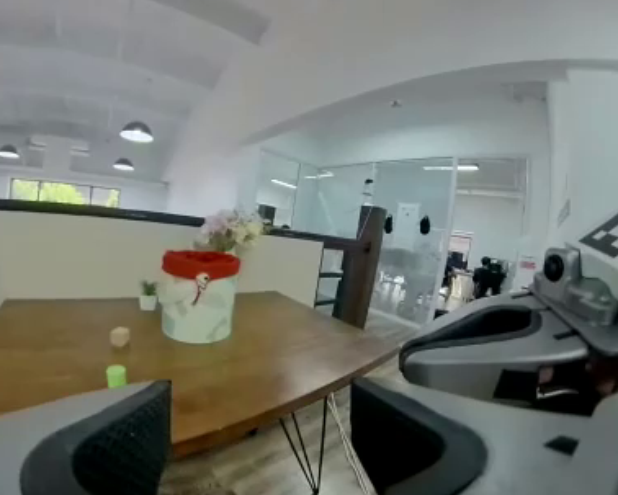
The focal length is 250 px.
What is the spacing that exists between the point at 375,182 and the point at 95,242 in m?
3.918

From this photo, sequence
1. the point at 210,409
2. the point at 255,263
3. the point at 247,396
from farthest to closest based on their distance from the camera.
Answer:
the point at 255,263
the point at 247,396
the point at 210,409

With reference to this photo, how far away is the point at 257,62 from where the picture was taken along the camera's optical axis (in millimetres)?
2938

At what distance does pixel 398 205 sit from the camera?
368.1 cm

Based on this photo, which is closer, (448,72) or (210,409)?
(210,409)

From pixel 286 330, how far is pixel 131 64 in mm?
4675

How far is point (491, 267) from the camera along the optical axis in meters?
3.785

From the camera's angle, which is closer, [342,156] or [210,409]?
[210,409]

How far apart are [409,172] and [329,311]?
110.19 inches

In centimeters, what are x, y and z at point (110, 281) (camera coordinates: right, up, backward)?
(-61.2, -10.2, -61.0)

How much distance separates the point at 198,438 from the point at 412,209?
3.751 meters

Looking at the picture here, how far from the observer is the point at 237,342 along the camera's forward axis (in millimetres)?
545

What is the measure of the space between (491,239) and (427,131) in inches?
78.40

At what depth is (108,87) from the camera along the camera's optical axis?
3.095m

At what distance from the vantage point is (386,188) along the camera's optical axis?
3816 millimetres

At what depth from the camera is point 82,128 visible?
12.565ft

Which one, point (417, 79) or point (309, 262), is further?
point (417, 79)

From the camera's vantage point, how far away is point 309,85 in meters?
2.286

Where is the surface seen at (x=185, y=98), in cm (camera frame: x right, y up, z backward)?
(-225.1, 290.7, -396.5)

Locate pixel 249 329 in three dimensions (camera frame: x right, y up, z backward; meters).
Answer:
(-0.159, -0.223, -0.632)

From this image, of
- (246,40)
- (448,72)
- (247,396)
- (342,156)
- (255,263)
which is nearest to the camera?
(247,396)

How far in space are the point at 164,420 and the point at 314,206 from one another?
15.654 ft

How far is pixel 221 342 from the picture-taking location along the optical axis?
0.524 metres
